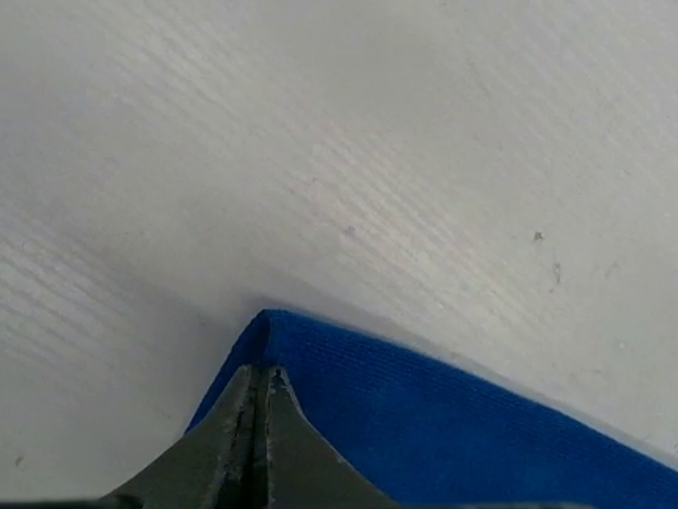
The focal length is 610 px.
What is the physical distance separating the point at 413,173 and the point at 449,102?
2.2cm

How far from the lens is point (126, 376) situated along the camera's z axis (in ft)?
0.533

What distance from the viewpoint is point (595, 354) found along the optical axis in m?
0.189

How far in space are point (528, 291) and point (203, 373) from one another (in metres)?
0.097

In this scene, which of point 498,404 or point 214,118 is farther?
point 498,404

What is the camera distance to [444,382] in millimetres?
177

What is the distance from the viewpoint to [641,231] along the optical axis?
18.7cm

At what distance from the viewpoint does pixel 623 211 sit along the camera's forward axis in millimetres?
185

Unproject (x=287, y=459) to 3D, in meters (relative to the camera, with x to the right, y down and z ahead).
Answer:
(-0.008, 0.030, 0.088)

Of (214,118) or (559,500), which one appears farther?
(559,500)

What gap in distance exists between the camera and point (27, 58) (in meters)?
0.149

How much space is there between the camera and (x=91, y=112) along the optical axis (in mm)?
153

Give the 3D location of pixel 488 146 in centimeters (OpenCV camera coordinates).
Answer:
(4.2, -3.0, 17.5)

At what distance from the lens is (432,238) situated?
0.175 metres

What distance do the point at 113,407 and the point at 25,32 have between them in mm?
100

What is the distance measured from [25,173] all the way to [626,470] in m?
0.194

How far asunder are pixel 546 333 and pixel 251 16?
12.3 centimetres

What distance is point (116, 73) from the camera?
0.504ft

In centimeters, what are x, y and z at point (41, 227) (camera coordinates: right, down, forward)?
(-7.7, -0.7, 15.4)

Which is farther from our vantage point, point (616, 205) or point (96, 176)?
point (616, 205)

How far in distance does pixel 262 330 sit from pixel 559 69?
110mm
